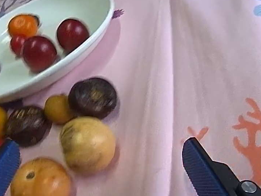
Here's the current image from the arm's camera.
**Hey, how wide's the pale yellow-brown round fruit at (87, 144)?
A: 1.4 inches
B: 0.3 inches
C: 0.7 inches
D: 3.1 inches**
A

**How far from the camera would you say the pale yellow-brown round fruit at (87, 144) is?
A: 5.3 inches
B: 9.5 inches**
A

